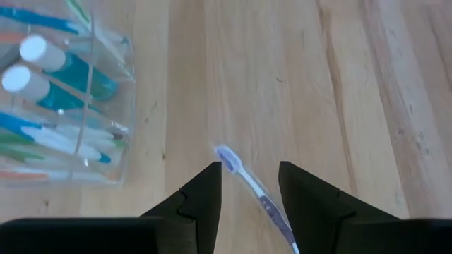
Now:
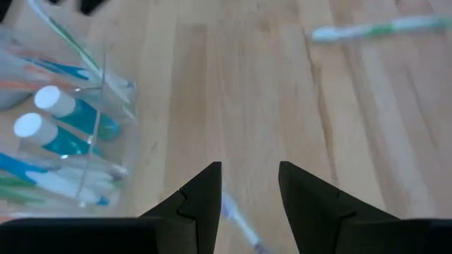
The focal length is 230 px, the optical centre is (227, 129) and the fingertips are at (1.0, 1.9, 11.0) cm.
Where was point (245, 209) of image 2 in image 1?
[249, 161]
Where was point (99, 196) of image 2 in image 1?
[100, 154]
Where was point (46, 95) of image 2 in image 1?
[32, 46]
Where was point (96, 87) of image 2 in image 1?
[86, 41]
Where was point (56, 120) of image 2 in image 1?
[47, 75]
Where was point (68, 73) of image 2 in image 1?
[57, 26]
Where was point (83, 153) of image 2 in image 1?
[79, 110]
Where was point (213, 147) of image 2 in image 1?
[215, 102]
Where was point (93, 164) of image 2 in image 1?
[91, 122]
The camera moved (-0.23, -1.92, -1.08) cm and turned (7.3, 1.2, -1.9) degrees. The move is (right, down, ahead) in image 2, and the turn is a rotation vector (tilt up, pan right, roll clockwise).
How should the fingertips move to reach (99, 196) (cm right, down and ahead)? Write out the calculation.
In image 1: (100, 154)
Lens distortion: small
Without the rotation = (100, 154) rotated by (-7.3, -1.2, 1.9) degrees = (90, 180)
Parallax in y = 180 - 196 = -16 px
Pixels from centre = 180 - 129 = 51 px
Depth = (focal length × move down - pixels from centre × move ahead) / parallax = (230 × (-1.92) - 51 × (-1.08)) / (-16) = (-441.6 - (-55.08)) / (-16) = -386.52 / (-16) = 24.2 cm
Right of the camera ≈ -13.6 cm
Down from the camera ≈ 7.2 cm
From the fingertips = (right, down, depth) - fingertips = (-13.6, 7.2, 24.2) - (1.0, 1.9, 11.0) = (-14.6, 5.3, 13.2) cm
Would closing now pinch that exact spot? no
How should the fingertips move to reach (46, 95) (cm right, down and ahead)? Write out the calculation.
In image 1: (32, 46)
Lens distortion: small
Without the rotation = (32, 46) rotated by (-7.3, -1.2, 1.9) degrees = (34, 70)
Parallax in y = 70 - 95 = -25 px
Pixels from centre = 70 - 129 = -59 px
Depth = (focal length × move down - pixels from centre × move ahead) / parallax = (230 × (-1.92) - (-59) × (-1.08)) / (-25) = (-441.6 - 63.72) / (-25) = -505.32 / (-25) = 20.2 cm
Right of the camera ≈ -16.1 cm
Down from the camera ≈ -3.0 cm
From the fingertips = (right, down, depth) - fingertips = (-16.1, -3.0, 20.2) - (1.0, 1.9, 11.0) = (-17.1, -4.9, 9.2) cm
Would closing now pinch that exact spot? no
